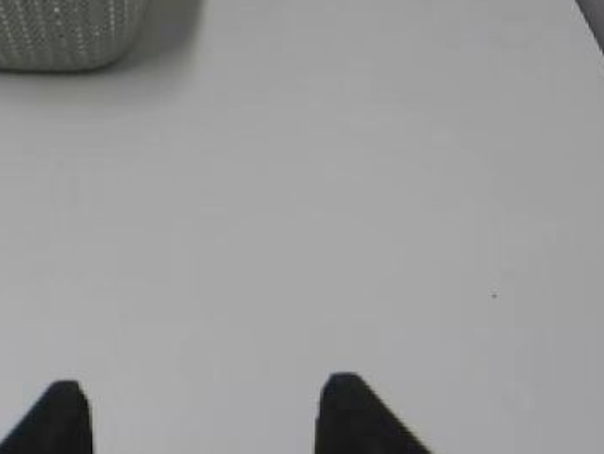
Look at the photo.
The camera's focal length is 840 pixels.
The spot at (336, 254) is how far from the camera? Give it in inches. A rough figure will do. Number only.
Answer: 17
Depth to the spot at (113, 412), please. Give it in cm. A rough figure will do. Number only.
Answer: 36
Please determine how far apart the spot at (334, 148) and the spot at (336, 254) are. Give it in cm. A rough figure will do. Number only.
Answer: 8
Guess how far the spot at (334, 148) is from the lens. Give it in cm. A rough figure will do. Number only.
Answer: 48
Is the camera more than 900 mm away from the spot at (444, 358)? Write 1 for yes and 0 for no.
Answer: 0
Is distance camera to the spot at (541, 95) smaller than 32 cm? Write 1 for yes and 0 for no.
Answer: 0
